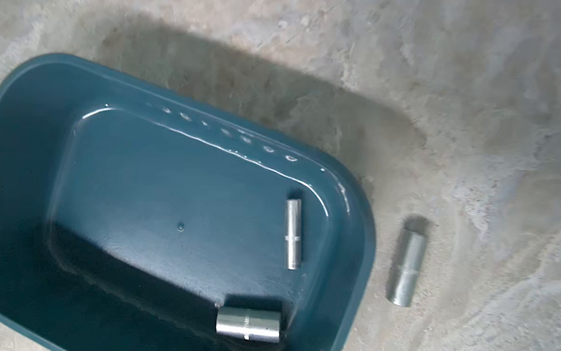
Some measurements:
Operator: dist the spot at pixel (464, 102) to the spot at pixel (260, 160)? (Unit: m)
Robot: 0.141
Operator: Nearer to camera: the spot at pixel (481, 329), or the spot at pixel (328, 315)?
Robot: spot at pixel (328, 315)
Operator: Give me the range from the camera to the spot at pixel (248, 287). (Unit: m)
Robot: 0.234
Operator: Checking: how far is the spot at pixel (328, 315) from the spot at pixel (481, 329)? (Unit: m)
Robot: 0.119
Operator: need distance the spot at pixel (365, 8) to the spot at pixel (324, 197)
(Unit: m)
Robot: 0.124
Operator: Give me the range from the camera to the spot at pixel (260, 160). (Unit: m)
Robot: 0.229
